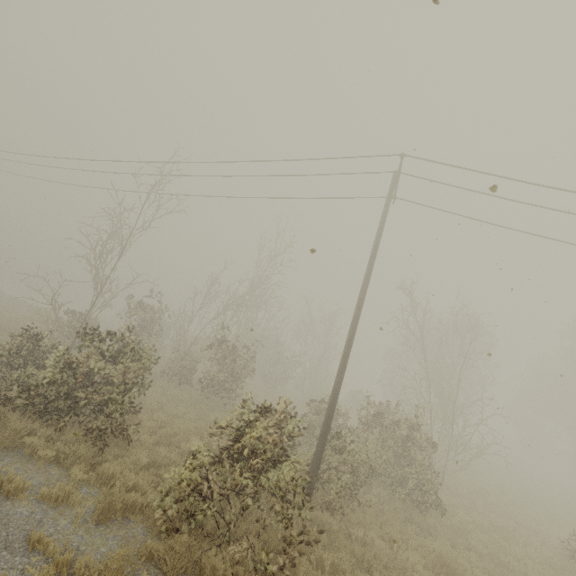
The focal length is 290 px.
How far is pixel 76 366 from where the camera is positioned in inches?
352

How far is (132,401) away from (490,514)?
15.6 metres

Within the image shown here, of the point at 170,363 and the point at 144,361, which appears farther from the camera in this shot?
the point at 170,363

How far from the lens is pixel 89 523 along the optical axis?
561cm

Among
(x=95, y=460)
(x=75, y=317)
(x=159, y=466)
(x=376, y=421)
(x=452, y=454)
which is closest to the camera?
(x=95, y=460)

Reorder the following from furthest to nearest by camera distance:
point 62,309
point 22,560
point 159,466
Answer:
point 62,309 > point 159,466 > point 22,560

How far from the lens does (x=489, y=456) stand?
3094 cm

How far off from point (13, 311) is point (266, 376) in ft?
74.0

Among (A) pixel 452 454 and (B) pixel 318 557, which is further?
(A) pixel 452 454

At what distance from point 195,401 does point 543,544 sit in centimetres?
1649

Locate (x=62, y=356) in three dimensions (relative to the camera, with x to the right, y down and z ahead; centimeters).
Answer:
(-673, 205, 859)

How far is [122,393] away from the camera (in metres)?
8.70

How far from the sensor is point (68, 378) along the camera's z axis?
8.80 m

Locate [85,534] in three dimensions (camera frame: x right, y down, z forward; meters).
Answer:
(-3.75, 4.57, 5.34)

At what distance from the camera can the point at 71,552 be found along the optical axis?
4.84 metres

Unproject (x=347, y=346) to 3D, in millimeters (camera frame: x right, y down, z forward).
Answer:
(2057, 2026, 9898)

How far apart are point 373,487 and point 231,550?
727 centimetres

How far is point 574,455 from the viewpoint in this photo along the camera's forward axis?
3259 cm

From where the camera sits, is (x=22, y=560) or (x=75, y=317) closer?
(x=22, y=560)

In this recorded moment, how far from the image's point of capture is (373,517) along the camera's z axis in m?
8.71

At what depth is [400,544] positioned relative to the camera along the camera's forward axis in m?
8.30

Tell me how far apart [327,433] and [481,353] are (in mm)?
14134
